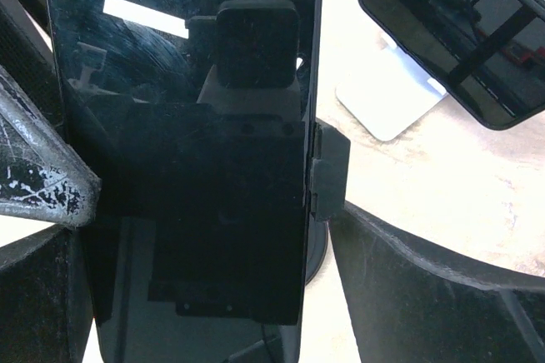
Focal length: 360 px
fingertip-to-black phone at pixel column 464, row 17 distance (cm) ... 21.2
